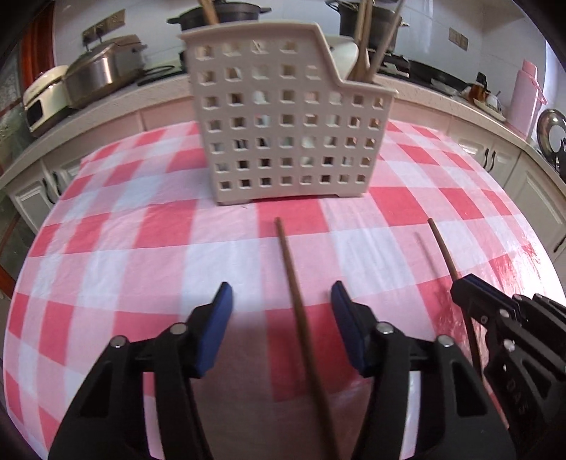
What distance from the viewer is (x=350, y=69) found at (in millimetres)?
137

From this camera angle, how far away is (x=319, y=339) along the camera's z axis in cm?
11.7

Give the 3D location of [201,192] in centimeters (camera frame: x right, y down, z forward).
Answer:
(-8.0, -4.0, 20.5)

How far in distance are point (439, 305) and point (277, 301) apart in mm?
121

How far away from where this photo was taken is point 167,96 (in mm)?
291

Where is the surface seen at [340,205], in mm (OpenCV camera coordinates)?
(53, -25, 193)

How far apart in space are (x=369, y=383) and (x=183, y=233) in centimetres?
17.4

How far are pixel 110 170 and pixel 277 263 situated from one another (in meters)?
0.310

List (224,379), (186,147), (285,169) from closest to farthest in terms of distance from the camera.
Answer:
(224,379), (285,169), (186,147)

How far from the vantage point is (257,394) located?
0.095 m

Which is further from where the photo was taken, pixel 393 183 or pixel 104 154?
pixel 104 154

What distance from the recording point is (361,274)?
5.74 inches

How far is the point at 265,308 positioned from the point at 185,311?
0.053m

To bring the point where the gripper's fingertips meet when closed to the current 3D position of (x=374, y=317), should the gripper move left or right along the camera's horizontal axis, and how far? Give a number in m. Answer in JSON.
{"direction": "right", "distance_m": 0.041}

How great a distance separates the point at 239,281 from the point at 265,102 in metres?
0.121

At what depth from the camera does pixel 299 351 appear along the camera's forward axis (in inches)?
4.40

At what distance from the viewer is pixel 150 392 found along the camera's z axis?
0.087m

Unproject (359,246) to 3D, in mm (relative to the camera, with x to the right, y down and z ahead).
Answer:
(60, 10, 163)

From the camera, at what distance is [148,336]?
0.112 m

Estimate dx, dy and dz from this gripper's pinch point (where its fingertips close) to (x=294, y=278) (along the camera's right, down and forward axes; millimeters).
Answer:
(8, -5, 13)

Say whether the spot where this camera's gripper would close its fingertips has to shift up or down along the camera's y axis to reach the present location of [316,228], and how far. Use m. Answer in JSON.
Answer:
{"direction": "up", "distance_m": 0.038}

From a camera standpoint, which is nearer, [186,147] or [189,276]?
[189,276]

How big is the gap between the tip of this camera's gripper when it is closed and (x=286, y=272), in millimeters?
19

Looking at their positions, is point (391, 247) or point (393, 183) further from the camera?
point (393, 183)

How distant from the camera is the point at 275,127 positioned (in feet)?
0.459

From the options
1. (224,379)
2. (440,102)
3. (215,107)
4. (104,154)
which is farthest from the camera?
(440,102)

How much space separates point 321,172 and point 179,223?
0.130m
